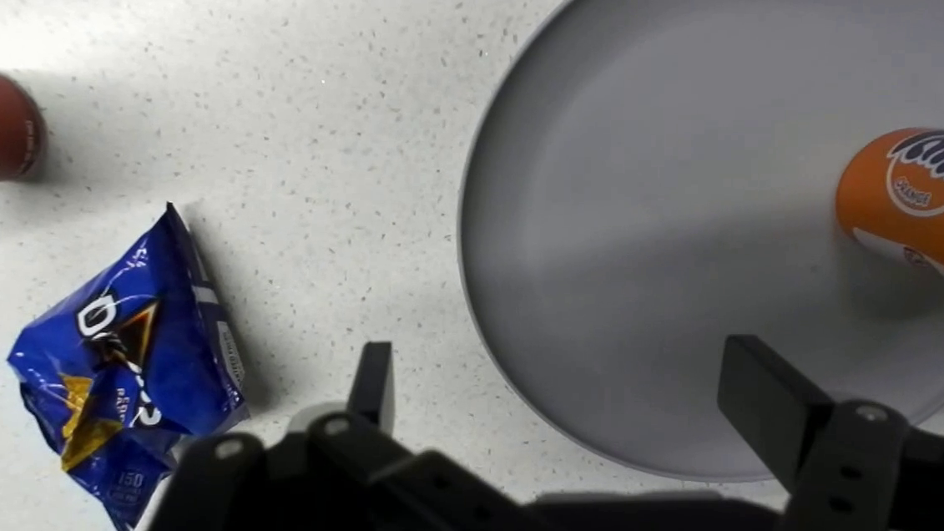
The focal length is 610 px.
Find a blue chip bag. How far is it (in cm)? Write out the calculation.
Position in the image: (123, 360)
Edges: (54, 450), (220, 306)
Apparent size = √((220 − 54)² + (450 − 306)²) = 220 px
Actual size ≈ 12.2 cm
Depth = focal length × actual size / apparent size = 610 × 12.2 / 220 = 33.8 cm
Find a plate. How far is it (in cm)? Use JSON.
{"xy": [684, 115], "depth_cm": 28.1}
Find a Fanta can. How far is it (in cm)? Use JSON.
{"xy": [902, 199], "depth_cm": 23.5}
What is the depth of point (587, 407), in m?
0.325
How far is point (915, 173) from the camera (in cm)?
23.2
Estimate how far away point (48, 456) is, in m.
0.384
